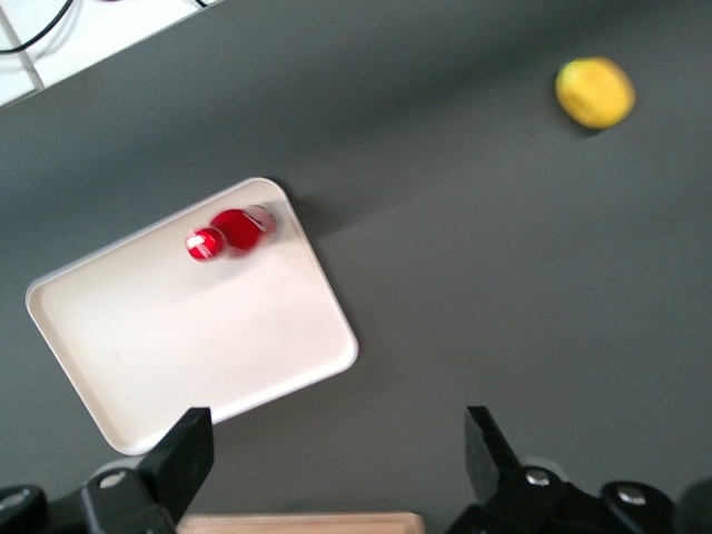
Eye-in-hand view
1. With the gripper fingers opening to 70 cm, is the tray seen at (x=190, y=334) narrow enough to fit between them? (yes/no)
Yes.
2. In which direction, left or right, would the bottle seen at (x=228, y=234) need to slide to be horizontally centred in this wrist-camera image?
Right.
3. in the photo, does the tray seen at (x=190, y=334) have to go down or up to get to the bottle seen at (x=228, y=234)?
Up.
